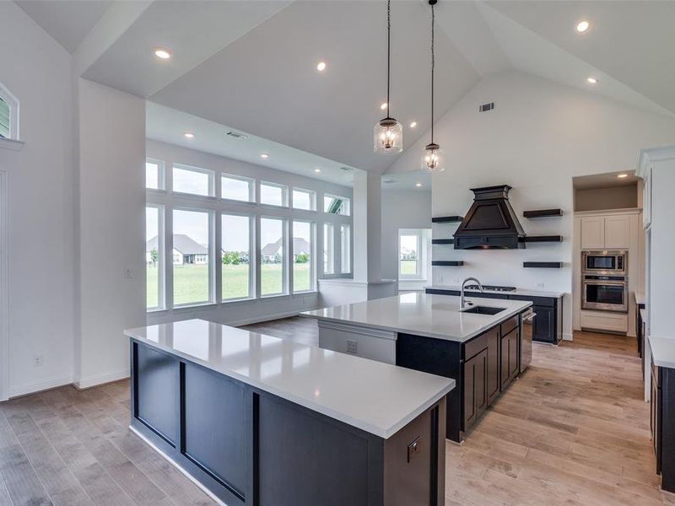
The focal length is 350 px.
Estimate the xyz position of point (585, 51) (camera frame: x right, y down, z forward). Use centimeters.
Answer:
(304, -248, 431)

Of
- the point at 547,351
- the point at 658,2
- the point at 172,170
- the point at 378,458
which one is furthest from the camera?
the point at 172,170

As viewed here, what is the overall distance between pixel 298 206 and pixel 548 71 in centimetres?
554

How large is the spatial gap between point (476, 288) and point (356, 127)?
3571 mm

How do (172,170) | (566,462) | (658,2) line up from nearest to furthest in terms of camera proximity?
(566,462), (658,2), (172,170)

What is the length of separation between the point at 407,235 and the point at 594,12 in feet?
23.2

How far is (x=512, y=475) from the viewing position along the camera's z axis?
91.1 inches

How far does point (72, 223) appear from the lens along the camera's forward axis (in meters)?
3.91

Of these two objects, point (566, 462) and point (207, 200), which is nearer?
point (566, 462)

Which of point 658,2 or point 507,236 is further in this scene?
point 507,236

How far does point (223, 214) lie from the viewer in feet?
23.0

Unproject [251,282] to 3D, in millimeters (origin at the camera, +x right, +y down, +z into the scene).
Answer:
(-1823, 636, 7572)

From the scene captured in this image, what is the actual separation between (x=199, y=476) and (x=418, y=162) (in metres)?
6.83

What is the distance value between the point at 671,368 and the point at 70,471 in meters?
3.84

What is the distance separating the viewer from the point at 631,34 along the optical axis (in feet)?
12.2

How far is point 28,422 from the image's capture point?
3062 millimetres

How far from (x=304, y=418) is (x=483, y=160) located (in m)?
6.50

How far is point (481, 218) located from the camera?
252 inches

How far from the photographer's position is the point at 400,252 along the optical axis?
408 inches

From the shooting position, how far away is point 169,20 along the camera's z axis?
2818 millimetres

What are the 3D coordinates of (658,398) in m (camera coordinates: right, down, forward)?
(2.03, 0.92, 2.22)

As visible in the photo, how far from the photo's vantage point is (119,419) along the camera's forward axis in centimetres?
307

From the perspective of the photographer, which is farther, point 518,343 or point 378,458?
point 518,343
